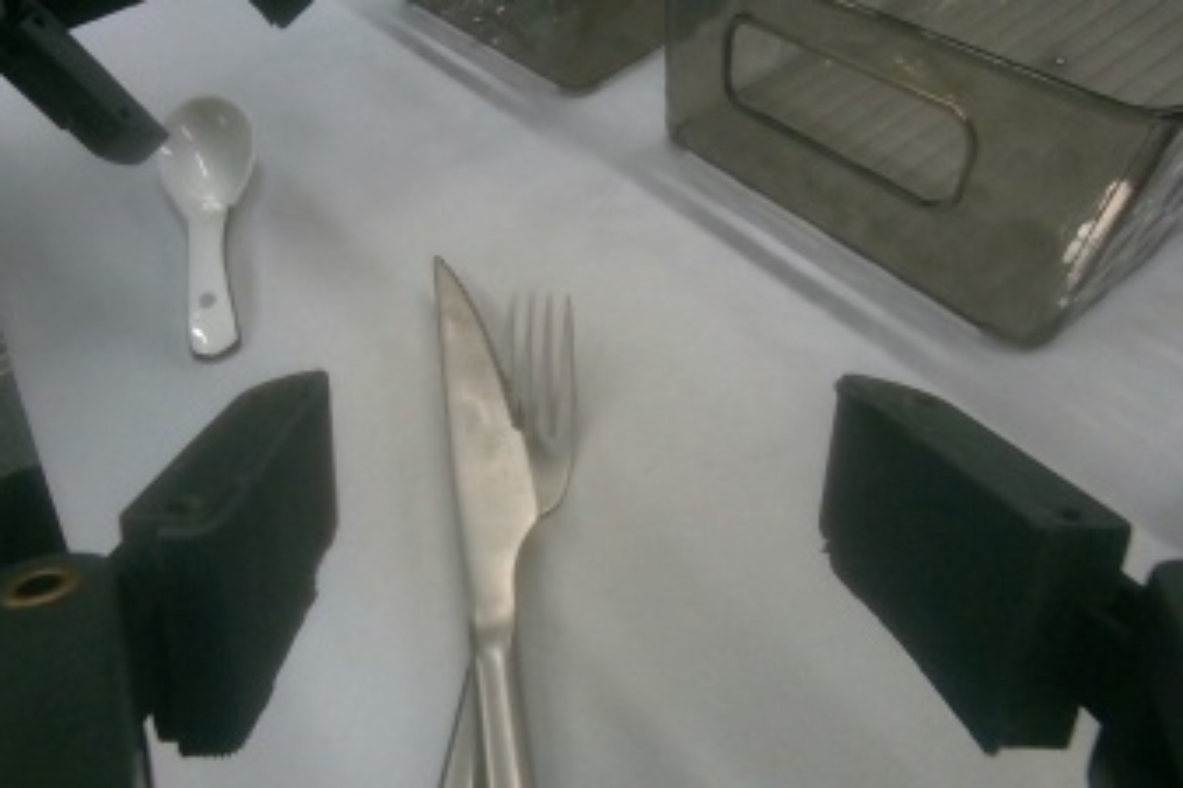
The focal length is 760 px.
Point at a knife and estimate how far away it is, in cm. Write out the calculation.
Pixel: (488, 446)
Edge pixels: (461, 525), (534, 518)
Apparent span = √((534 - 461)² + (525 - 518)²) = 73 px
True span ≈ 1.8 cm
Distance from the camera = focal length · true span / apparent span = 760 · 1.8 / 73 = 18.7 cm
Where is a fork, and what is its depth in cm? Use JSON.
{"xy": [540, 351], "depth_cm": 23.7}
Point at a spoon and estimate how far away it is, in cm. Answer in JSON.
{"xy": [208, 148], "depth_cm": 31.6}
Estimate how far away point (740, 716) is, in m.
0.165
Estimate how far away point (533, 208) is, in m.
0.281
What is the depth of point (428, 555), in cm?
19.9
